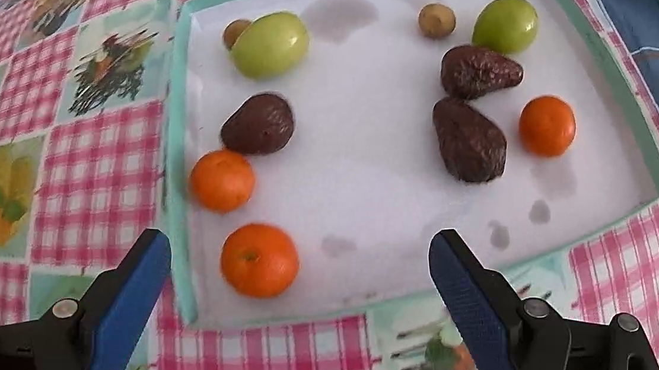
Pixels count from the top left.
The real width of the orange located at (x=257, y=259) is roughly 38 mm.
